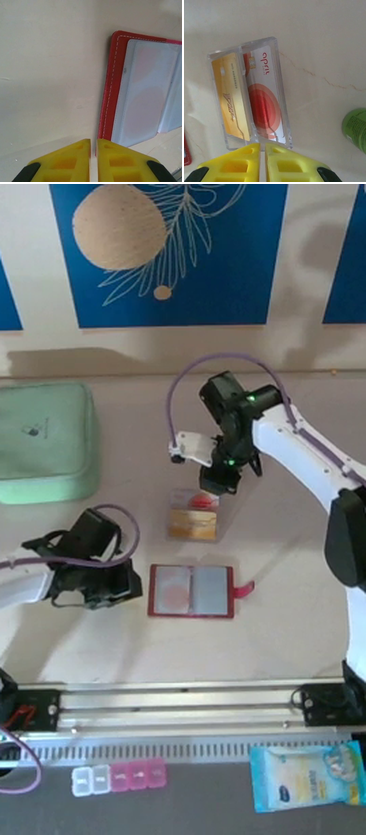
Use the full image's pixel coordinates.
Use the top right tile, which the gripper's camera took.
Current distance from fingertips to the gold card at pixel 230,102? 87 mm
